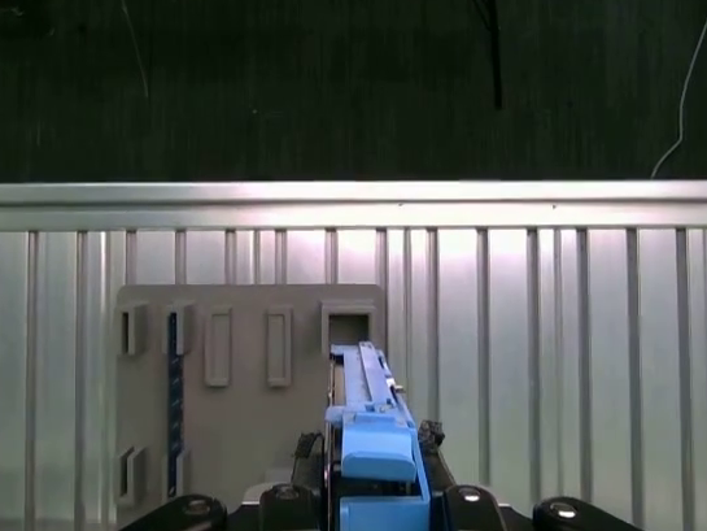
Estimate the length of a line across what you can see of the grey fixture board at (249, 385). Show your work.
Real size: about 15.1 cm
Edges: (249, 286), (251, 485)
Size in the image = sqrt((251 - 249)^2 + (485 - 286)^2) = 199 px
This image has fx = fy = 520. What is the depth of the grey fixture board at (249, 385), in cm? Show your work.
Distance = focal length * real size / size in the image = 520 * 15.1 / 199 = 39.5 cm
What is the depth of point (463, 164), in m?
1.178
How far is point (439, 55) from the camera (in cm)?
118.8
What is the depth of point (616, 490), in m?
0.397
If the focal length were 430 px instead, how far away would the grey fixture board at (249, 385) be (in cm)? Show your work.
Distance = focal length * real size / size in the image = 430 * 15.1 / 199 = 32.6 cm
